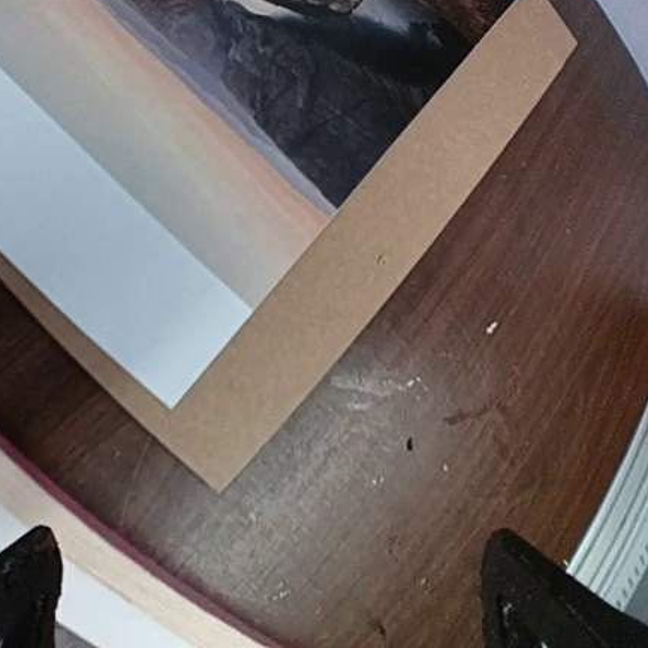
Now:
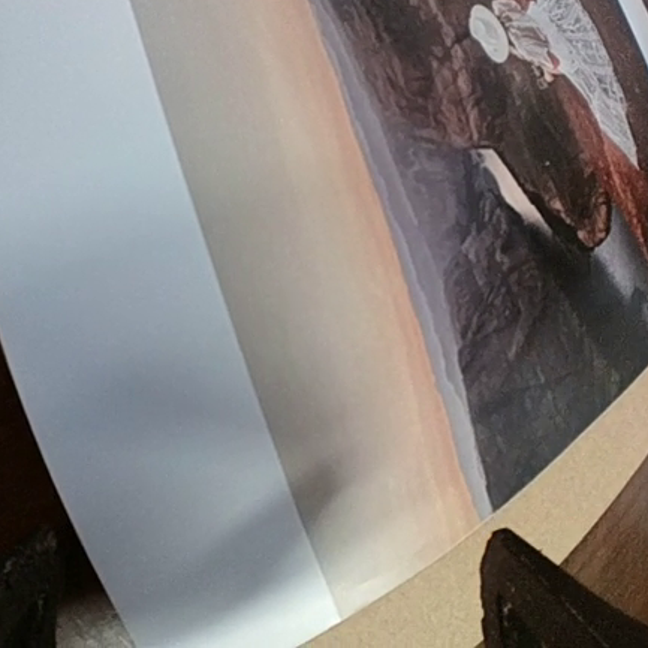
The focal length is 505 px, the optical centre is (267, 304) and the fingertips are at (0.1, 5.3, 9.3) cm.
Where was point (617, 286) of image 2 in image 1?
[389, 28]
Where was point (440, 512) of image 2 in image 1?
[291, 220]
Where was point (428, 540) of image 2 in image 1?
[290, 240]
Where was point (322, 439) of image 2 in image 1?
[179, 198]
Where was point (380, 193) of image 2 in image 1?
[156, 53]
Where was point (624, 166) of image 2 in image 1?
out of view
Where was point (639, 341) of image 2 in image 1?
[433, 59]
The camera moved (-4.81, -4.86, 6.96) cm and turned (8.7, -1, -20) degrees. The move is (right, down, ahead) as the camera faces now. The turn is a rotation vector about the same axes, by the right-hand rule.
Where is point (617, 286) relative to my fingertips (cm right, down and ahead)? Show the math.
Match in image 1: (389, 28)
Lens distortion: too large to triangulate
Estimated depth ≈ 17.0 cm
Right of the camera ≈ 14.1 cm
Down from the camera ≈ -0.7 cm
Offset = (right, down, depth) - fingertips = (14.1, -0.7, 17.0) - (0.1, 5.3, 9.3) = (14.0, -6.0, 7.7) cm
Would the fingertips close on that exact spot? no
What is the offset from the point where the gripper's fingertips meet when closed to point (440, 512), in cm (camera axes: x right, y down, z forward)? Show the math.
Match in image 1: (291, 220)
Lens distortion: too large to triangulate
Estimated depth ≈ 12.5 cm
Right of the camera ≈ 4.7 cm
Down from the camera ≈ 5.7 cm
Offset = (right, down, depth) - fingertips = (4.7, 5.7, 12.5) - (0.1, 5.3, 9.3) = (4.6, 0.4, 3.2) cm
Would the fingertips close on that exact spot? no
